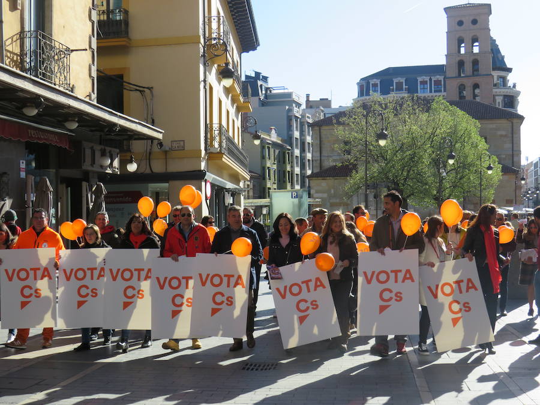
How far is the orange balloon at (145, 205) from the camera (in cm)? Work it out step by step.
Endpoints: (146, 196), (146, 217)
Actual span ≈ 33.5 cm
Span in the image = 217 - 196 = 21 px
Focal length ≈ 660 px
Distance from the camera = focal length × actual span / span in the image = 660 × 33.5 / 21 = 1052.9 cm
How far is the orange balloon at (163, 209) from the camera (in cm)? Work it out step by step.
Endpoints: (163, 201), (163, 217)
Actual span ≈ 27.4 cm
Span in the image = 217 - 201 = 16 px
Distance from the camera = focal length × actual span / span in the image = 660 × 27.4 / 16 = 1130.2 cm
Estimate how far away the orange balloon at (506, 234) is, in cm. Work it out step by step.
Endpoints: (504, 225), (504, 243)
Actual span ≈ 27.0 cm
Span in the image = 243 - 225 = 18 px
Distance from the camera = focal length × actual span / span in the image = 660 × 27.0 / 18 = 990.0 cm
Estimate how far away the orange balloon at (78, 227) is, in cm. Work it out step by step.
Endpoints: (79, 218), (79, 237)
Actual span ≈ 28.0 cm
Span in the image = 237 - 218 = 19 px
Distance from the camera = focal length × actual span / span in the image = 660 × 28.0 / 19 = 972.6 cm
